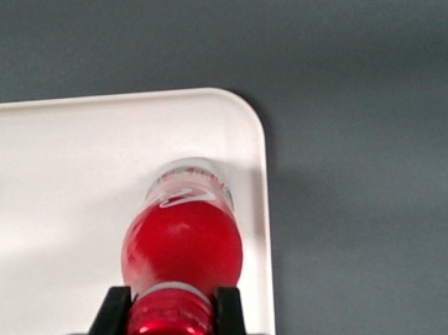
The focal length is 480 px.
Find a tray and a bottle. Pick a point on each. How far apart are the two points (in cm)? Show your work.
Tray: pixel (6, 204), depth ≈ 31.6 cm
Bottle: pixel (182, 242), depth ≈ 17.2 cm
Gap across the image ≈ 12.1 cm
Depth gap = 31.6 - 17.2 = 14.4 cm
Distance = √(gap across the image² + depth gap²) = √(12.1² + 14.4²) = 18.8 cm
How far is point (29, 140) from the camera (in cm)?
31.1
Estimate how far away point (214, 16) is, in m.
0.302
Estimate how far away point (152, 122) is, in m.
0.308
